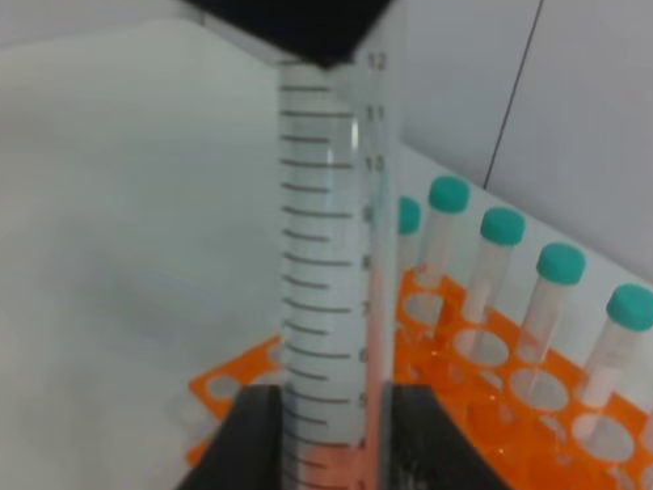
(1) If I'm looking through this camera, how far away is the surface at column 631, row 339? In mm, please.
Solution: 365 mm
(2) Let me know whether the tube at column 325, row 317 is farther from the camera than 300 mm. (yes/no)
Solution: no
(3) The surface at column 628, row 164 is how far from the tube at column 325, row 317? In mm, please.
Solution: 507 mm
